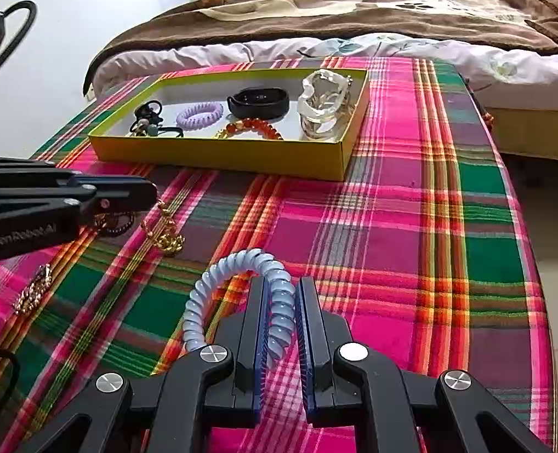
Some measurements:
Out of the plaid tablecloth located at (418, 246) and the spot at (368, 42), which one is the farther away? Reply in plain English. I'd go with the spot at (368, 42).
how far past the spot at (137, 159) is the spot at (117, 70), depth-wise
No need to be exact. Reply in plain English. Estimated 51 centimeters.
Quick one: depth of the spot at (169, 259)? No need to be exact. Reply in plain English. 22 centimeters, roughly.
what depth is the spot at (84, 35) at
No need to be exact. Reply in plain English. 132 centimeters from the camera.
Can you see whether the spot at (489, 325) or the spot at (73, 103) is farther from the camera? Reply in plain English. I'd go with the spot at (73, 103).
Checking: how far is the spot at (137, 159) from the spot at (368, 42)? No need to be exact. Reply in plain English. roughly 58 centimeters
Please give distance of the plaid tablecloth located at (418, 246) from the spot at (73, 103). No need to be exact. Reply in plain English. That's roughly 174 centimeters.
